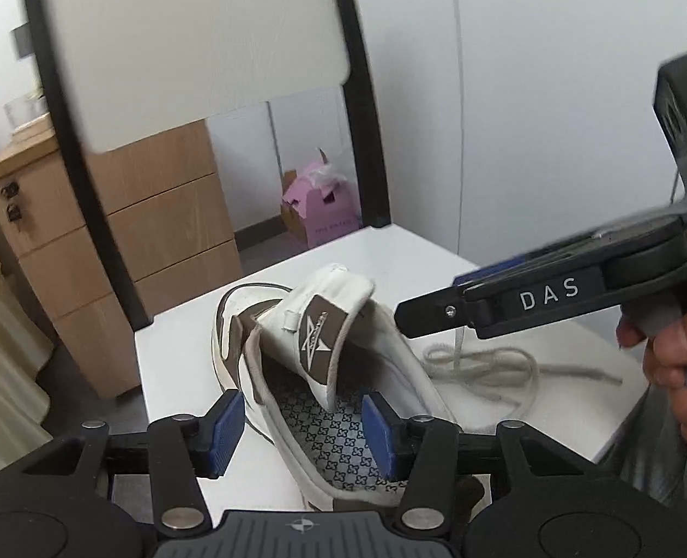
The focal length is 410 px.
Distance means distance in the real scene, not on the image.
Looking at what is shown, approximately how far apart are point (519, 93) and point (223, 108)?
0.402 m

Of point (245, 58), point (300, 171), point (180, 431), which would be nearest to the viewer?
point (180, 431)

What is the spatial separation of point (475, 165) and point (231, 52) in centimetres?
43.1

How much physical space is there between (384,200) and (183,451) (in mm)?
461

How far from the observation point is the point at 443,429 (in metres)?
0.094

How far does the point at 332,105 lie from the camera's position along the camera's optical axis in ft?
2.923

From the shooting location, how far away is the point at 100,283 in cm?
65.7

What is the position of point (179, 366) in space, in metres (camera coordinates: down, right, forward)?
(0.079, -0.147, 0.343)

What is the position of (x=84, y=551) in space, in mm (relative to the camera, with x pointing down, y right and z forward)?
(40, -37, 41)

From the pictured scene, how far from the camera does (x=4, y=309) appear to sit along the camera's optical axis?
0.603m

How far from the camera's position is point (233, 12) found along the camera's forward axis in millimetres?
338

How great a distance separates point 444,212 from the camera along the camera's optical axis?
749 mm

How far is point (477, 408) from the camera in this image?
27.9cm

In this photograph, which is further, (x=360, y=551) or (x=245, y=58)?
(x=245, y=58)

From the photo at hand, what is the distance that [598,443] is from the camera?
23.7cm

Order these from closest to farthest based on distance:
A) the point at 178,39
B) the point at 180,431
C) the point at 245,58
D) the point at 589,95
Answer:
the point at 180,431
the point at 178,39
the point at 245,58
the point at 589,95

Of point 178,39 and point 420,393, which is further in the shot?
point 178,39

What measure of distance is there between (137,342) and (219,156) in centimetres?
89.9

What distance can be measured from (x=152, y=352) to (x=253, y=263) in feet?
2.913

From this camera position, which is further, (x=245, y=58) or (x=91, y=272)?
(x=91, y=272)

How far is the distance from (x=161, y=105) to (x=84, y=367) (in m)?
0.610

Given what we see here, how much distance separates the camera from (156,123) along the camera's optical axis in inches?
13.56

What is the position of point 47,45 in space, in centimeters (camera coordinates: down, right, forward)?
(-21.8, -25.6, 25.0)
